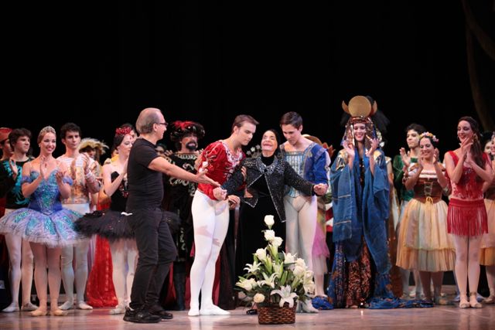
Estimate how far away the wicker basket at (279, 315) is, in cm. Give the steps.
Edges: (257, 313), (295, 313)
True size ≈ 26.7 cm
Apparent size = 295 - 257 = 38 px
Focal length ≈ 1300 px
Distance from the camera = focal length · true size / apparent size = 1300 · 26.7 / 38 = 913.4 cm
